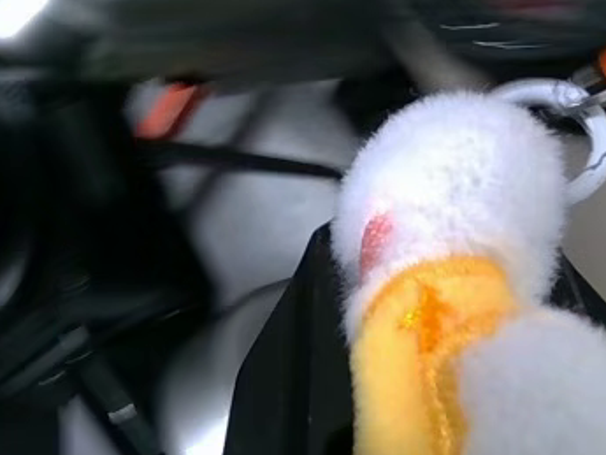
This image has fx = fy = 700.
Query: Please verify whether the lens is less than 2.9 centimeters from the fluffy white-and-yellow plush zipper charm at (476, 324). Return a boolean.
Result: false
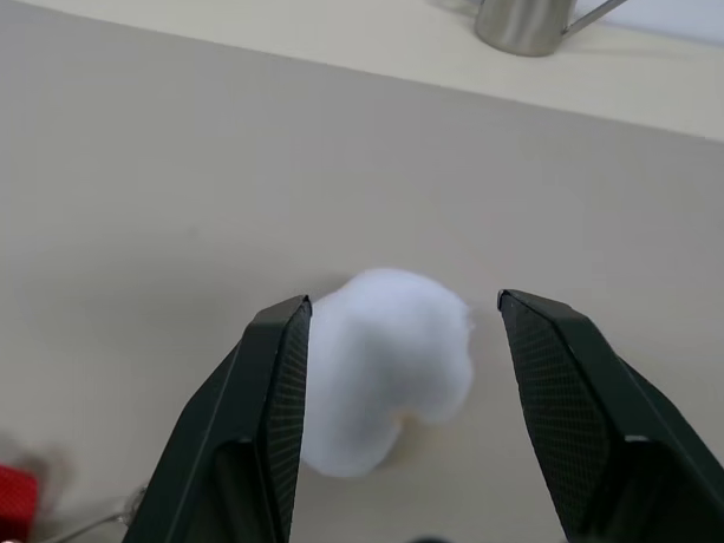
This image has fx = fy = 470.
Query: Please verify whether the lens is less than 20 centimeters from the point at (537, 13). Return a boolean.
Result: false
